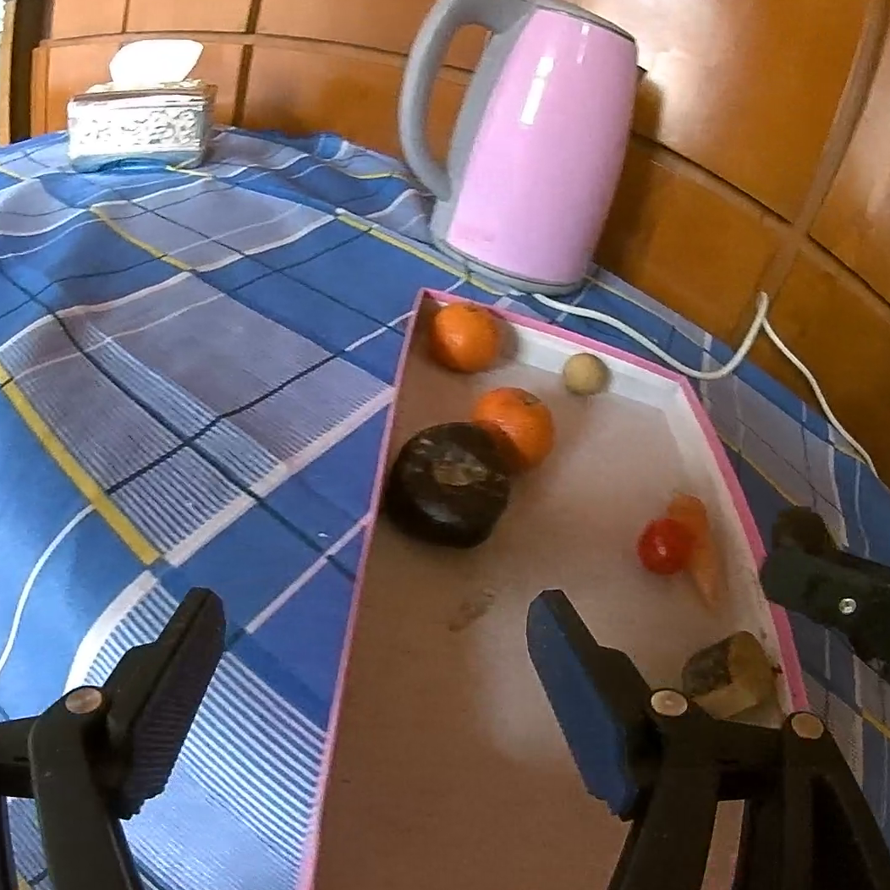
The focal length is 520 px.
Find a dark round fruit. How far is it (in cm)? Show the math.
Position in the image: (448, 483)
Endpoints: (438, 544), (461, 422)
Size in the image = sqrt((461 - 438)**2 + (544 - 422)**2) = 124 px
True size ~ 5.0 cm
Depth = focal length * true size / size in the image = 520 * 5.0 / 124 = 21.0 cm
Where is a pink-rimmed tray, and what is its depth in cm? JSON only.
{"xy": [534, 557], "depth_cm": 20.6}
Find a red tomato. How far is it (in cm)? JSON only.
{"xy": [666, 546], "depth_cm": 20.0}
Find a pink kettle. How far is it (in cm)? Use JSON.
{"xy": [536, 153], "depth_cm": 32.6}
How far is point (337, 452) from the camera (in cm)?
22.9
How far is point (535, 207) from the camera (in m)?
0.35
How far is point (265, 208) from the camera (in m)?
0.43
